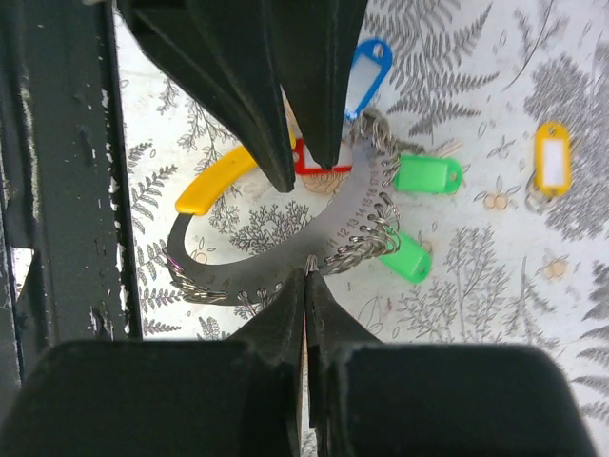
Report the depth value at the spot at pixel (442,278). ~9.4 inches
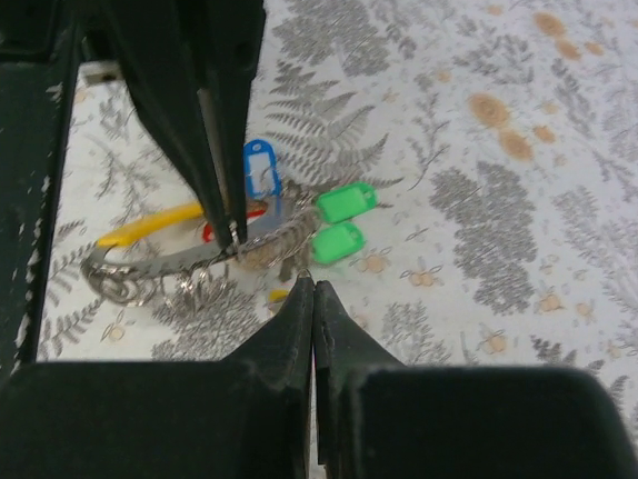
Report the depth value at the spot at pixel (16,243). ~9.6 inches
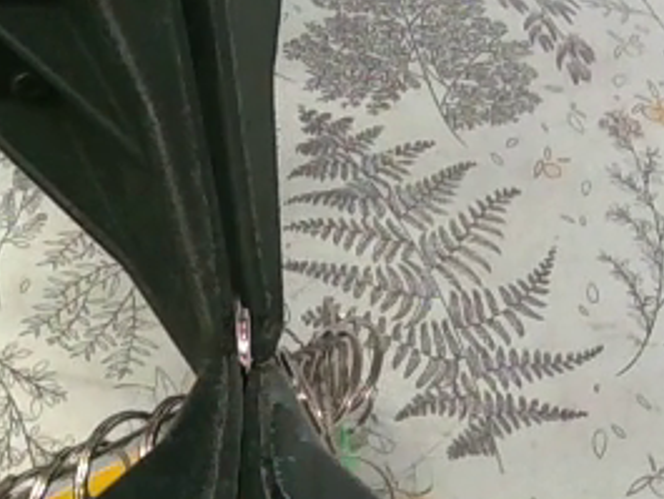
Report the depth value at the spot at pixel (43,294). ~12.1 inches
